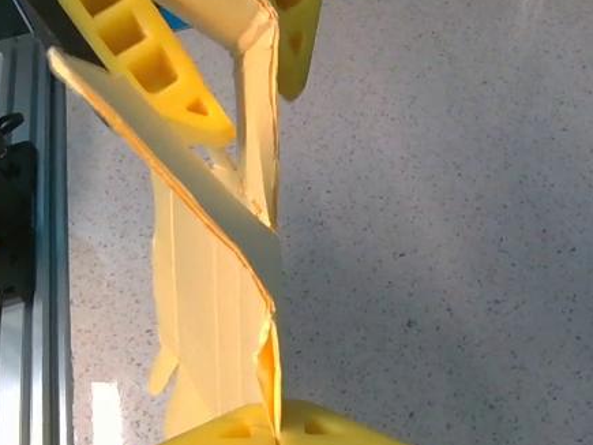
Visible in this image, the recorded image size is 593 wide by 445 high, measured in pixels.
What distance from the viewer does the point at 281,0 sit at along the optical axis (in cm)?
15.6

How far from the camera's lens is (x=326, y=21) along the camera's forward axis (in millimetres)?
662

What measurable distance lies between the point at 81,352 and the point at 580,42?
0.60 meters

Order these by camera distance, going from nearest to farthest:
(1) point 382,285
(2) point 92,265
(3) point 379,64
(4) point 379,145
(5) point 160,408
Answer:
(5) point 160,408, (1) point 382,285, (2) point 92,265, (4) point 379,145, (3) point 379,64

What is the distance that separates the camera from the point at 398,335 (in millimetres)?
430

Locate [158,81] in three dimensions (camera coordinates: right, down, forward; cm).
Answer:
(-3.7, -3.8, 14.1)

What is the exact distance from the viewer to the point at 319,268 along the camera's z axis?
0.47 metres

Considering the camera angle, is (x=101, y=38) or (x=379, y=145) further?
(x=379, y=145)

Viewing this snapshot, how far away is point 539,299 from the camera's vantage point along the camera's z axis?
43.8cm

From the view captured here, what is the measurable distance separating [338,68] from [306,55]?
0.47m

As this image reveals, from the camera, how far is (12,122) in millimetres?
585

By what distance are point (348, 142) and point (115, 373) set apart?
311mm

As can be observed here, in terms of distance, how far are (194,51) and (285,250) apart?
313mm

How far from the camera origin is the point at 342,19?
66.1 centimetres

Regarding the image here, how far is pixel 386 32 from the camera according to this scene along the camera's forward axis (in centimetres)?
64.0

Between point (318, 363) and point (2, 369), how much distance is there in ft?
0.88

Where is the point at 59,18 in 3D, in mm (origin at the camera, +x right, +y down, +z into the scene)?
(-56, -48, 124)

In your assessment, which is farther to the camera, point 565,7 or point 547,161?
point 565,7

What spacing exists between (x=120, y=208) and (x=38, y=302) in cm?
11.7

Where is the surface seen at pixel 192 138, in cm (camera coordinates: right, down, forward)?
(-2.9, -2.3, 14.7)

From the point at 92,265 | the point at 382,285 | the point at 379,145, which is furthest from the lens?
the point at 379,145

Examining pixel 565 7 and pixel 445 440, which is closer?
pixel 445 440

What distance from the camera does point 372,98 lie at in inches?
22.85
